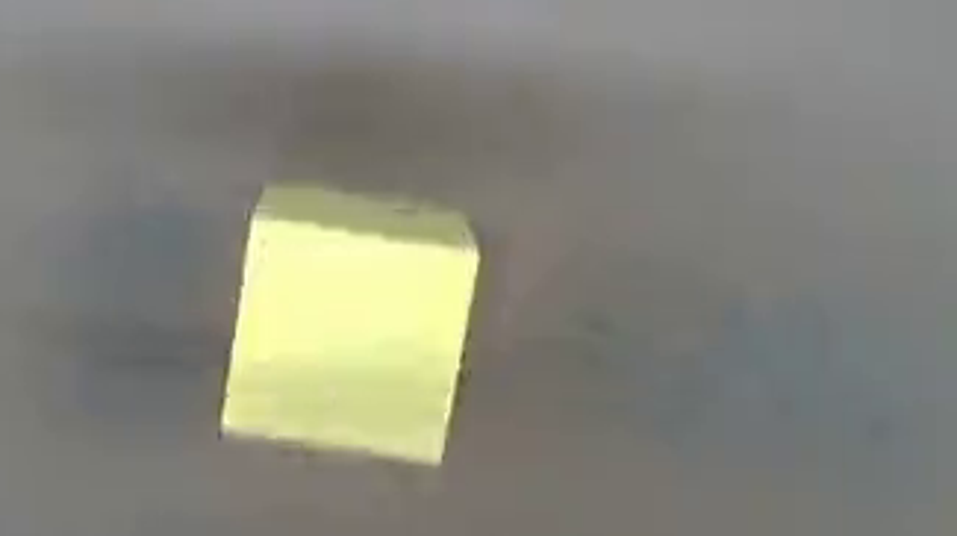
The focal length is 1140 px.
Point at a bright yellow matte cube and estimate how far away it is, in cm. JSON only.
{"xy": [360, 284], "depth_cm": 30.7}
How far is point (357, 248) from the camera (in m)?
0.305
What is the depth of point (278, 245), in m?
0.306
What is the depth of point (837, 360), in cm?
37.1
